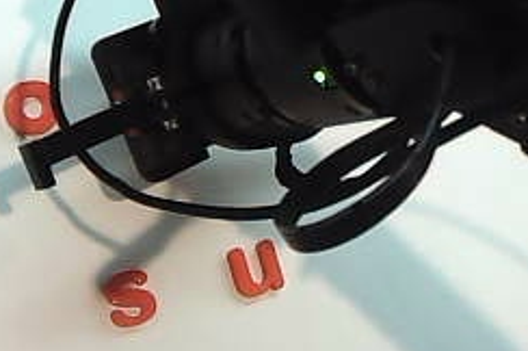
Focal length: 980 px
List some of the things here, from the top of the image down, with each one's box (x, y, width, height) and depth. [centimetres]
1. red letter: [227, 238, 59, 61]; 44.5 cm
2. red letter: [102, 269, 56, 58]; 42.5 cm

